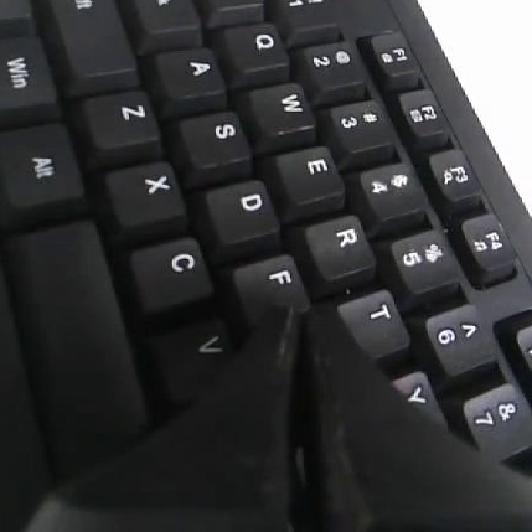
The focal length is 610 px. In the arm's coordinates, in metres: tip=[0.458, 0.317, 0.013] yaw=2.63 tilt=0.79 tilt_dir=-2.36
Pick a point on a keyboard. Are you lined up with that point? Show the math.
Keyboard: at (165, 138)
Going straight down, the gripper lands at: (292, 384)
Gap right in the picture ≈ -0.030 m
Gap up in the picture ≈ 0.054 m
Picture right, in the arm's axes = (cos(yaw), sin(yaw)) = (cos(2.63), sin(2.63)) = (-0.872, 0.490)
Picture up, in the arm's axes = (-sin(yaw), cos(yaw)) = (-0.490, -0.872)
Move = gap right * picture right + gap up * picture up = -0.030 * (-0.872, 0.490) + 0.054 * (-0.490, -0.872) = (0.000, -0.062) m
Target = tip + move = (0.458, 0.317) + (0.000, -0.062) = (0.458, 0.255) m
Distance to move = sqrt(0.000^2 + (-0.062)^2) = 0.062 m
Lined up (within 0.02 m)? 0.062 >= 0.02, so no
